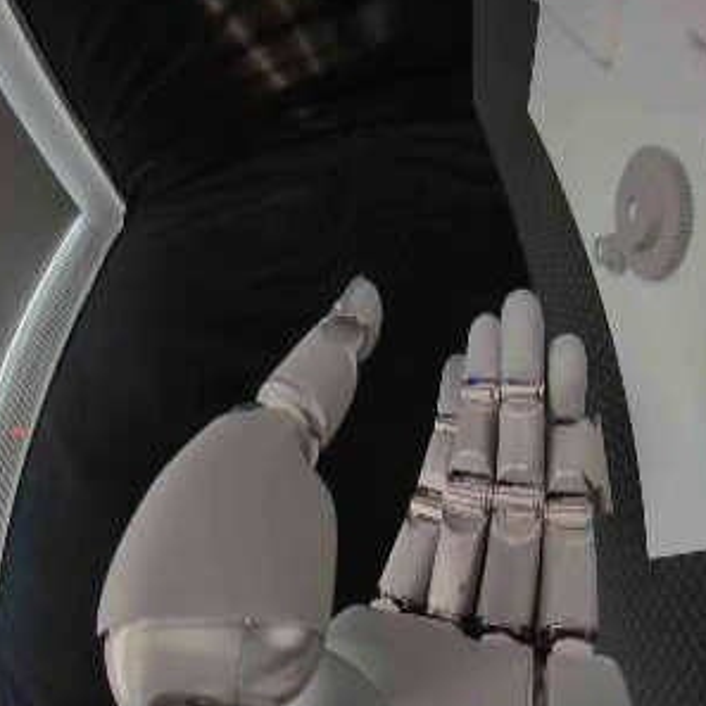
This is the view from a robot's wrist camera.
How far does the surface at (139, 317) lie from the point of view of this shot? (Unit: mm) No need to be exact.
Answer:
996 mm
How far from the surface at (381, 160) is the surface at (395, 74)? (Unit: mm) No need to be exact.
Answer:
383 mm
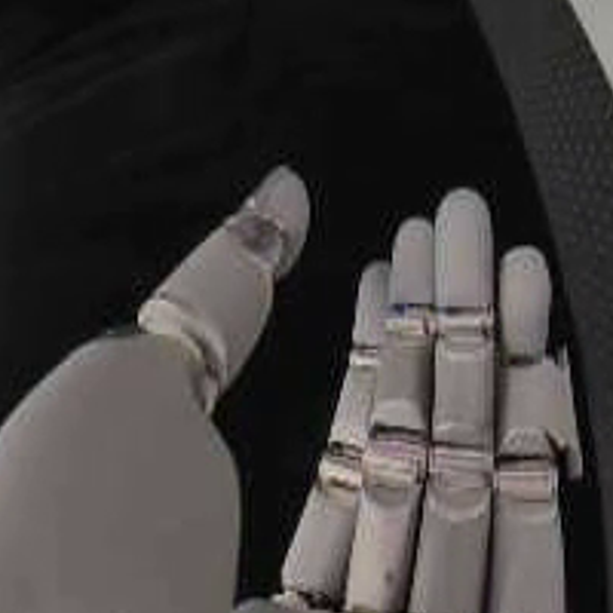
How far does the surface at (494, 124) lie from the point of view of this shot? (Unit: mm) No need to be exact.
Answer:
642 mm
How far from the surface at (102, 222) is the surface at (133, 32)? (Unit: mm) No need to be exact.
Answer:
503 mm
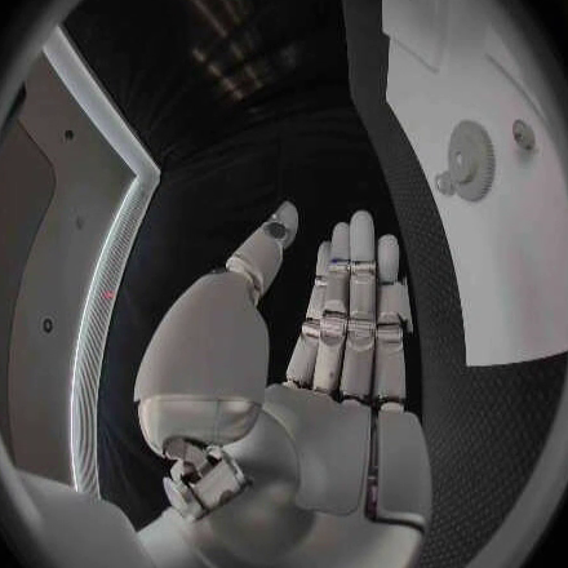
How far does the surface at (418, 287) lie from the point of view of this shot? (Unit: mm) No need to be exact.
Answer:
240 mm
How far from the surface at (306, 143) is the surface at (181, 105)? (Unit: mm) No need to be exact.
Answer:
976 mm
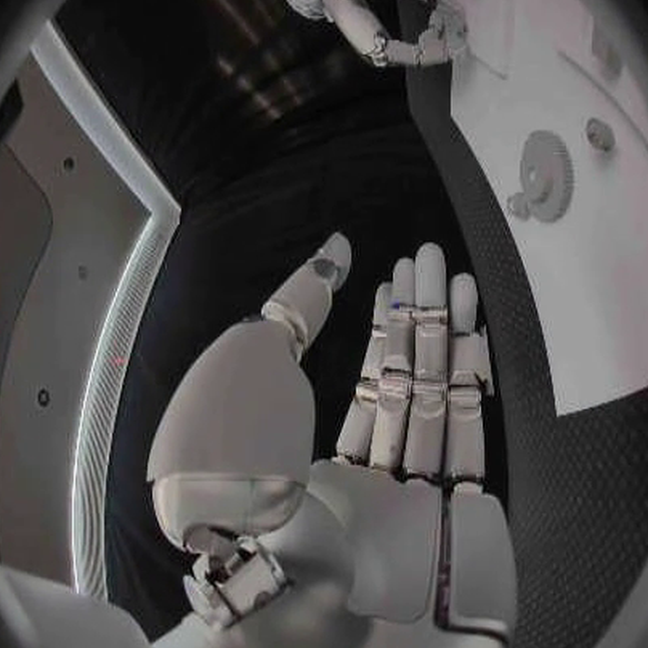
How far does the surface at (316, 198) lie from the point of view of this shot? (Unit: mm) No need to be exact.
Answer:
873 mm
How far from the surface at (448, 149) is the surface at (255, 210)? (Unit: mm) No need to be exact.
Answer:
915 mm
